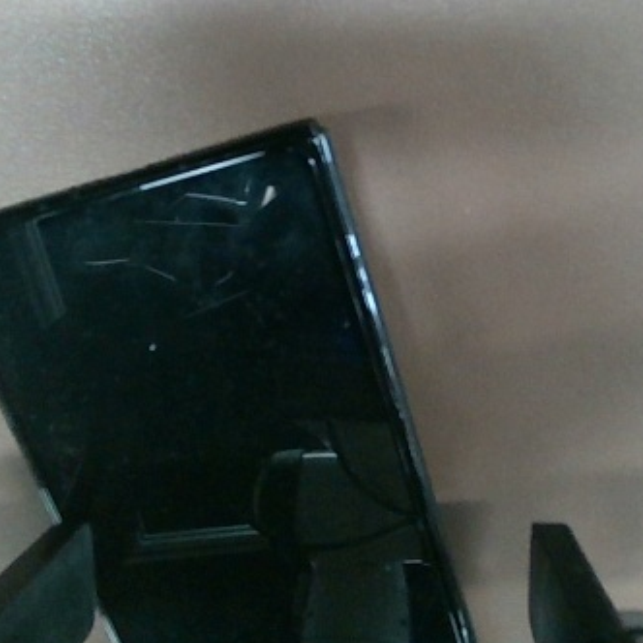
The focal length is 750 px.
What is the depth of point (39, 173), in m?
0.135
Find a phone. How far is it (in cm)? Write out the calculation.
Location: (171, 320)
Edges: (71, 520), (408, 419)
Size in pixels = sqrt((408 - 71)**2 + (520 - 419)**2) = 352 px
True size ~ 6.8 cm
Distance from the camera = focal length * true size / size in pixels = 750 * 6.8 / 352 = 14.5 cm
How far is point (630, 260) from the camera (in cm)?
14.3
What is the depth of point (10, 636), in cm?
11.6
